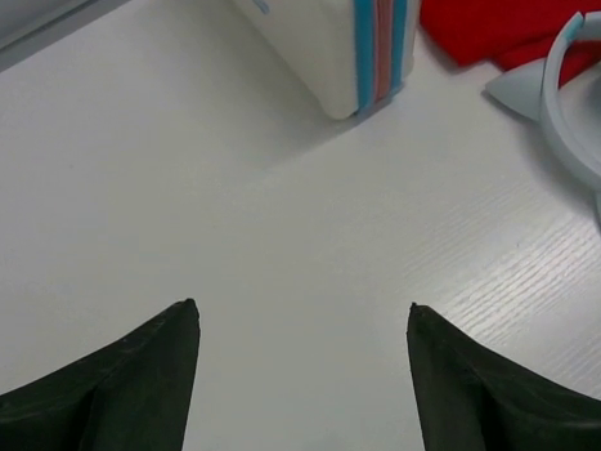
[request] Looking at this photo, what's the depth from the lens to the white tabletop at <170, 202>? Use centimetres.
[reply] 41.4 cm
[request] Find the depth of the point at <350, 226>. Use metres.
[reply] 0.386 m
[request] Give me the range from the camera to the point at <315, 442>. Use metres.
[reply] 0.331 m
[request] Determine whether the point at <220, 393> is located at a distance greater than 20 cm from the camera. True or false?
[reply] true
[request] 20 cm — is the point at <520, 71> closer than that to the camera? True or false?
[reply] false
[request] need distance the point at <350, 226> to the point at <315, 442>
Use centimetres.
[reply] 15.8 cm
